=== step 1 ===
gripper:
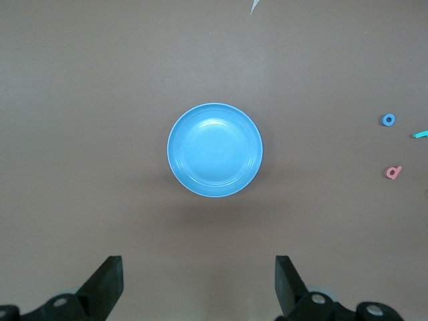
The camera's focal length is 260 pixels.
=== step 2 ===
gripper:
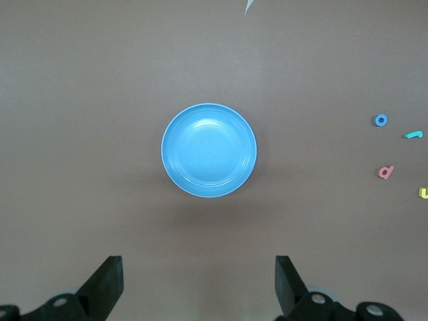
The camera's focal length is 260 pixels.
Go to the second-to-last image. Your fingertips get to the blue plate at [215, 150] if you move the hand 0.7 cm to the right, 5.6 cm up and 39.4 cm forward.
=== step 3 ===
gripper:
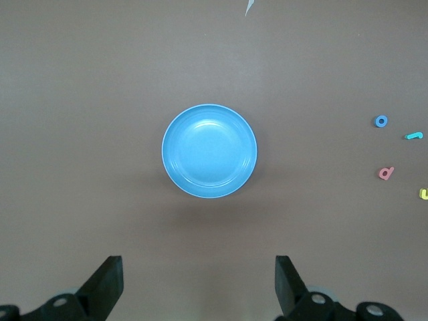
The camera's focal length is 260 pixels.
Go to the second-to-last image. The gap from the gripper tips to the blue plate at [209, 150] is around 39.8 cm.
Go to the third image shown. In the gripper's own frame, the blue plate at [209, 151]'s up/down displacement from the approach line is 5.3 cm up.
